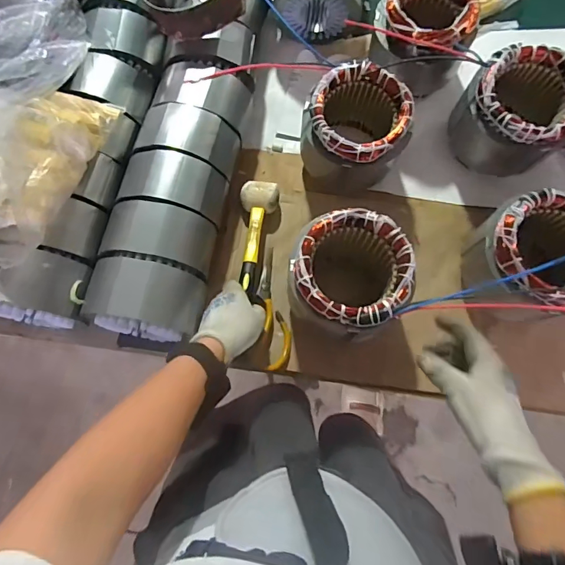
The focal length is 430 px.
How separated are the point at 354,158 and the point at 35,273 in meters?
0.44

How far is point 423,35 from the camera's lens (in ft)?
1.86

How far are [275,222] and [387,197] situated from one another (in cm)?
18.9

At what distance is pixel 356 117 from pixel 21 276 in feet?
1.81

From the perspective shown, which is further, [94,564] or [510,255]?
[510,255]

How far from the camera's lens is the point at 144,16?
633 millimetres

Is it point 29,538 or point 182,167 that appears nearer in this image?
point 29,538

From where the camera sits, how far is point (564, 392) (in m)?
0.62

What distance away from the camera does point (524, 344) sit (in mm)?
637

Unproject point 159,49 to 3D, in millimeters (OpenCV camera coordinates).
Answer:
(-203, -386, 649)

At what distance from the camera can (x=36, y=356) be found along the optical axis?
1.54m

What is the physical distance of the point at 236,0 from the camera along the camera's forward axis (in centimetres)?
58.1

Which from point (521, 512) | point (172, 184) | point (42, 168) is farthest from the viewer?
point (172, 184)

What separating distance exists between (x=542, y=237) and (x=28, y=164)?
649 millimetres

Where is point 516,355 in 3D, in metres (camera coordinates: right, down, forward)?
(0.330, 0.097, 0.635)

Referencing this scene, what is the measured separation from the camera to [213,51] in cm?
60.2

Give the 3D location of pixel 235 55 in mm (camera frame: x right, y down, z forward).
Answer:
(-72, -348, 606)

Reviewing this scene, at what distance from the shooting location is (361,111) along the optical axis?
2.227ft

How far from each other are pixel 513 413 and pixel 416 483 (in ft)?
3.46

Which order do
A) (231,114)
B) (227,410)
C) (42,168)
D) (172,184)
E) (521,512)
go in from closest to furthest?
1. (521,512)
2. (42,168)
3. (172,184)
4. (231,114)
5. (227,410)

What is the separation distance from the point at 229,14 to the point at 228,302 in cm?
42.7

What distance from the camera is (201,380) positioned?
1.493 ft

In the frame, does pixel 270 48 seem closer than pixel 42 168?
No
